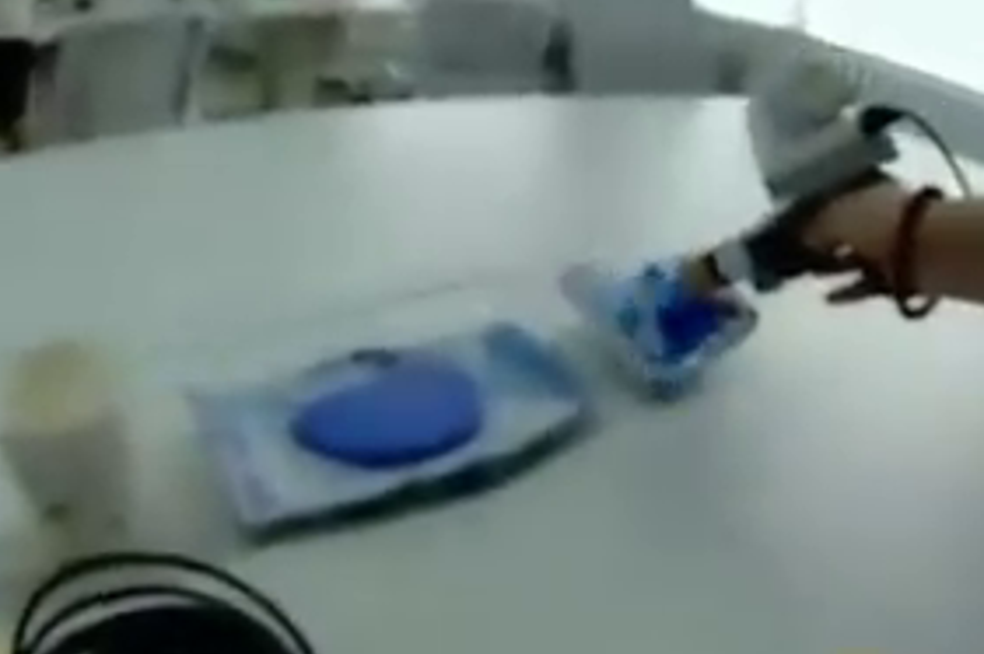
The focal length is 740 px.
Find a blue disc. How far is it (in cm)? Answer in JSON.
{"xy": [407, 407], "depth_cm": 39.1}
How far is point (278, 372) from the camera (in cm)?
43.3
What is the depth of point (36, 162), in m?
0.84
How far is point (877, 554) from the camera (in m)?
0.32
